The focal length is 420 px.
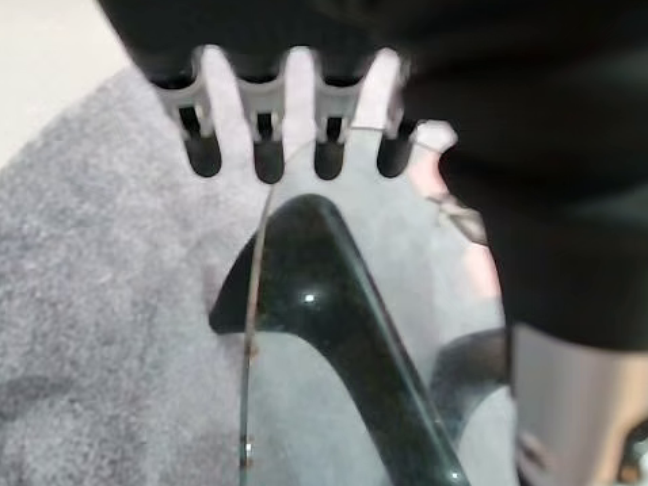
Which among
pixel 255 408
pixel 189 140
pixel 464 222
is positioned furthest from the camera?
pixel 464 222

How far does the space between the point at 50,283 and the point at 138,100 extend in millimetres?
434

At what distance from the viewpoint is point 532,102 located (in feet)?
0.16

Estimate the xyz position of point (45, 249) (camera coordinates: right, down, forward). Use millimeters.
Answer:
(-437, 11, 645)

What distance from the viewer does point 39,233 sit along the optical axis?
65.1 cm

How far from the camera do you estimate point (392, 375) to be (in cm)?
43.9

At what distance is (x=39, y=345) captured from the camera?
583mm

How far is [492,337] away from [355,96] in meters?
0.52

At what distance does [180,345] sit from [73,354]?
164 millimetres

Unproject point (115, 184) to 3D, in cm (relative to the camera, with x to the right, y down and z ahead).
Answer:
(-37.9, -10.5, 76.4)

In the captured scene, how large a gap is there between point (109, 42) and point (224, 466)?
0.87 metres

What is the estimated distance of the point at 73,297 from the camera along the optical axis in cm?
63.9

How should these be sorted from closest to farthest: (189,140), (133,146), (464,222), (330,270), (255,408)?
(189,140) → (255,408) → (330,270) → (464,222) → (133,146)

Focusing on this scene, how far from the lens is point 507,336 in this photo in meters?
0.07

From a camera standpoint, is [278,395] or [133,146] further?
[133,146]

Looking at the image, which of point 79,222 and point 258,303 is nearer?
point 258,303

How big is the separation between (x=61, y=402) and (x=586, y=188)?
694 mm

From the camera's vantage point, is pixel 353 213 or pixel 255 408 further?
pixel 353 213

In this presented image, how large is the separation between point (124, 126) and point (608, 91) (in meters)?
0.91

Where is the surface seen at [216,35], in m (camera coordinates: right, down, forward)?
(-0.020, -0.038, 0.080)

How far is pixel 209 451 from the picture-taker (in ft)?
2.16

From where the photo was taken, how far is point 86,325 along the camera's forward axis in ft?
2.07

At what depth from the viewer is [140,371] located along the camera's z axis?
649mm
